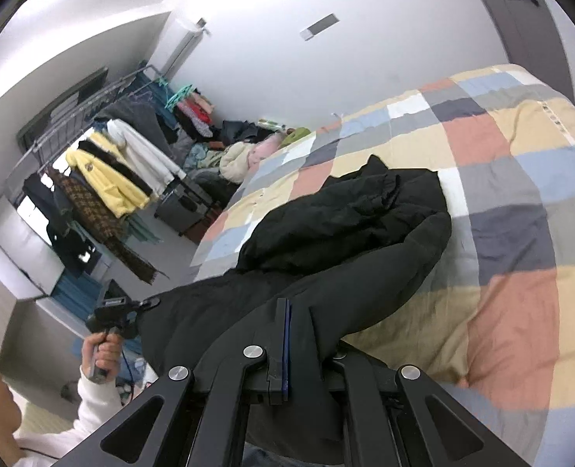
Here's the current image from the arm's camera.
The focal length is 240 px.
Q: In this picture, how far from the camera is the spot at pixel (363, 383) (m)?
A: 0.07 m
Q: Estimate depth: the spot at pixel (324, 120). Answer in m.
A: 2.07 m
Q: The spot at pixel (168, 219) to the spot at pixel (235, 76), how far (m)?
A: 1.63 m
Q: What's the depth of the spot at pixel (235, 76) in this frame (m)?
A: 1.92 m
